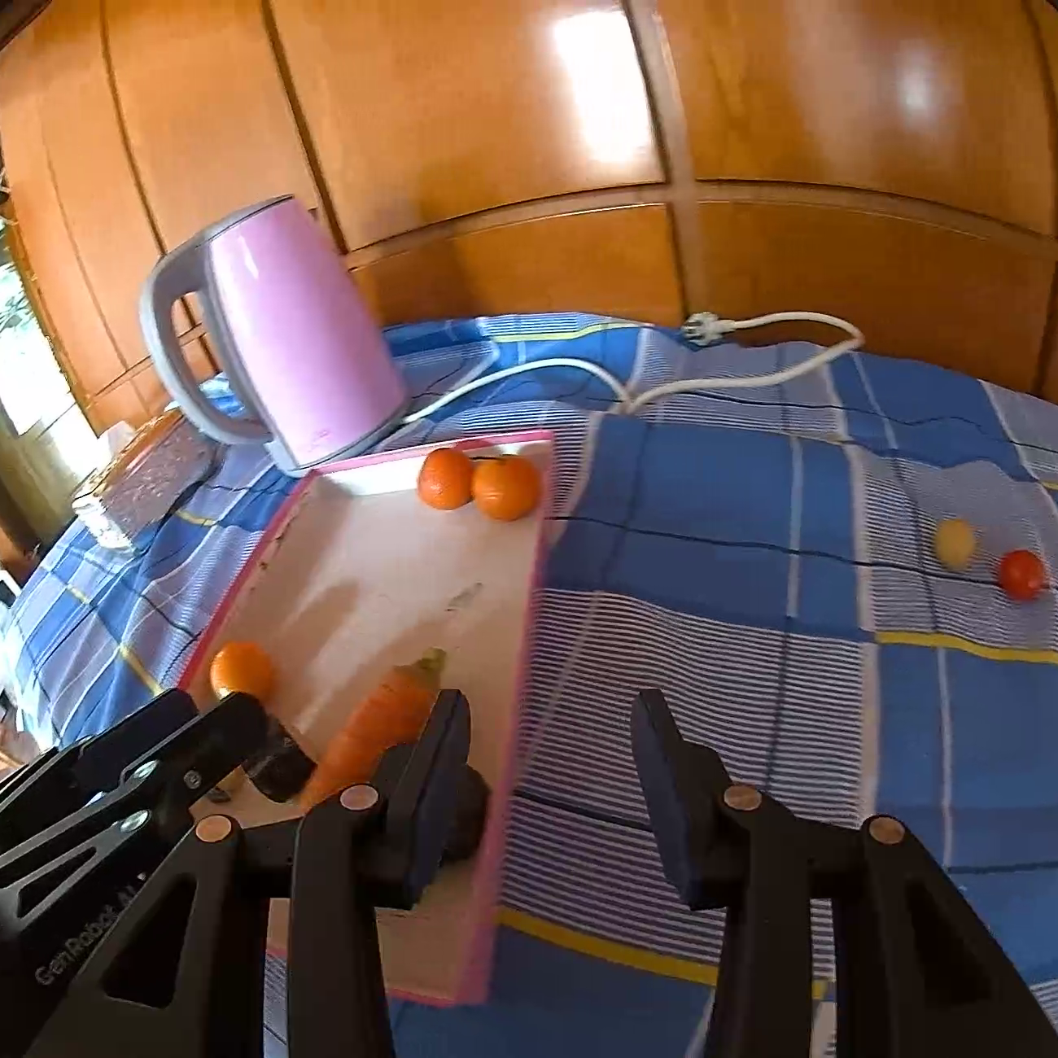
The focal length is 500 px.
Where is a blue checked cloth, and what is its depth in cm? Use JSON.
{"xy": [743, 560], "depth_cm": 24.2}
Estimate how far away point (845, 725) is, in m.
0.170
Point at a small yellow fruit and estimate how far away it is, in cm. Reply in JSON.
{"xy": [955, 538], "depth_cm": 20.0}
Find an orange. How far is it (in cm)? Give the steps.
Position in the image: (508, 487)
Endpoints: (472, 488), (540, 488)
Size in pixels = 540 − 472 = 68 px
Actual size ≈ 3.9 cm
Distance from the camera = focal length × actual size / size in pixels = 500 × 3.9 / 68 = 28.7 cm
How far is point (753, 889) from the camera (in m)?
0.055
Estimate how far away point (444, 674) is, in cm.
22.3
